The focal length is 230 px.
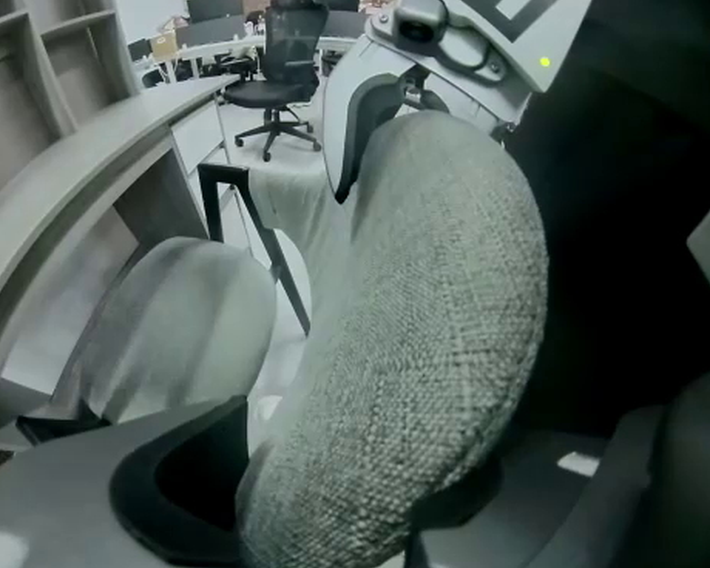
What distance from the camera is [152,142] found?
301 millimetres

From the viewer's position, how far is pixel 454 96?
112mm

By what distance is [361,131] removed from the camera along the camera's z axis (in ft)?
0.480

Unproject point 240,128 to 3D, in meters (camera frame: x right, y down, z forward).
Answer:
(-0.989, -1.448, 1.729)

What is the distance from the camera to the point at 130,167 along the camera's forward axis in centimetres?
26.8

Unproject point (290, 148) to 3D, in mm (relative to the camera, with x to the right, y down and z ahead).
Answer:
(-464, -1067, 1627)

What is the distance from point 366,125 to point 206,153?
576 mm

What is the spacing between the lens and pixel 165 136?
333mm

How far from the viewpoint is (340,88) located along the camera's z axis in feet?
0.412

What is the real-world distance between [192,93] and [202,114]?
78mm

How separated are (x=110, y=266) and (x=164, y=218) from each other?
0.280 meters

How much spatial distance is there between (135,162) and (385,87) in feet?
1.464

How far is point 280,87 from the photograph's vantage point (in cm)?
126.1

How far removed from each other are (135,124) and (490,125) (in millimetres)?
524

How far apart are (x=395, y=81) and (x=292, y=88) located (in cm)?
166.1

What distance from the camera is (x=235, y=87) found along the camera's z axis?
4.130ft

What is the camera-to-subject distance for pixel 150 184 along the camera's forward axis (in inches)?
17.15

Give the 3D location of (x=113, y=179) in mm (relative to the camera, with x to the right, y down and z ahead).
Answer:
(-388, -181, 239)
